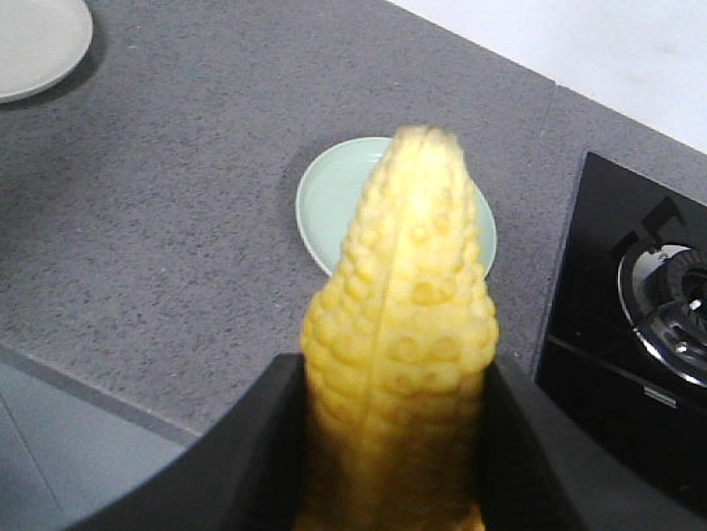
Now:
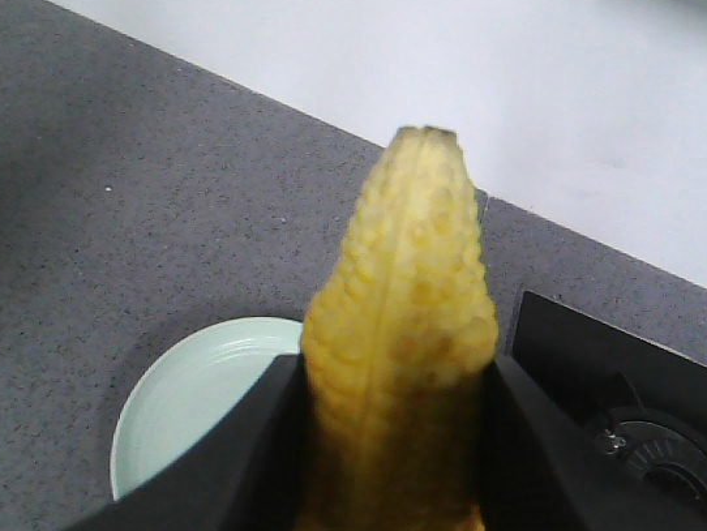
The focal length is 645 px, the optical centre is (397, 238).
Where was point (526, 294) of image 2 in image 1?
[589, 155]
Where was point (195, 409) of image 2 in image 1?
[344, 195]
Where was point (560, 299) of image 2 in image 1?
[617, 160]
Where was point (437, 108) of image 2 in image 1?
[522, 2]
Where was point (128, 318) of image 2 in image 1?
[289, 135]
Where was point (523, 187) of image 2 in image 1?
[587, 75]
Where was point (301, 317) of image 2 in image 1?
hidden
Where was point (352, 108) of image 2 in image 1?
[449, 5]
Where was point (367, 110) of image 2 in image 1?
[461, 5]
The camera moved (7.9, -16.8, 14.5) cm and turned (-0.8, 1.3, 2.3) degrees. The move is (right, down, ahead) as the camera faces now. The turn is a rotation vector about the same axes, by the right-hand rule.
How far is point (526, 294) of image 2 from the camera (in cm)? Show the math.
Match in image 1: (589, 155)
Lens distortion: small
With the camera's turn undone = (589, 155) rotated by (0.8, -1.3, -2.3) degrees = (570, 139)
Parallax in y = 139 − 294 = -155 px
Pixels from centre = 139 − 238 = -99 px
Depth = (focal length × move down − pixels from centre × move ahead) ÷ parallax = (645 × (-16.8) − (-99) × 14.5) ÷ (-155) = (-10836 − (-1435.5)) ÷ (-155) = -9400.5 ÷ (-155) = 60.6 cm
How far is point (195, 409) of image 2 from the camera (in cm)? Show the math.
Match in image 1: (344, 195)
Lens distortion: small
With the camera's turn undone = (344, 195) rotated by (0.8, -1.3, -2.3) degrees = (327, 188)
Parallax in y = 188 − 409 = -221 px
Pixels from centre = 188 − 238 = -50 px
Depth = (focal length × move down − pixels from centre × move ahead) ÷ parallax = (645 × (-16.8) − (-50) × 14.5) ÷ (-221) = (-10836 − (-725)) ÷ (-221) = -10111 ÷ (-221) = 45.8 cm
